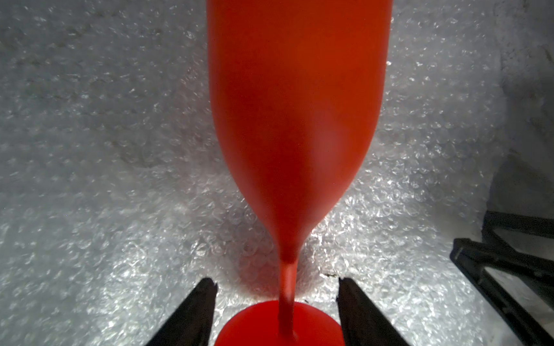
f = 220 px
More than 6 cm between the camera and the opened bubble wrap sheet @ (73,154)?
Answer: Yes
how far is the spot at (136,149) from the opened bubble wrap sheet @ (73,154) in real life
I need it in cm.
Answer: 3.8 cm
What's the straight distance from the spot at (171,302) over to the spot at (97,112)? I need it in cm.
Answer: 12.5 cm
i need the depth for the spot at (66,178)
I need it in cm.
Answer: 13.9 cm
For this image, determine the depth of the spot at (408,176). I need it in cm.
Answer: 15.3 cm
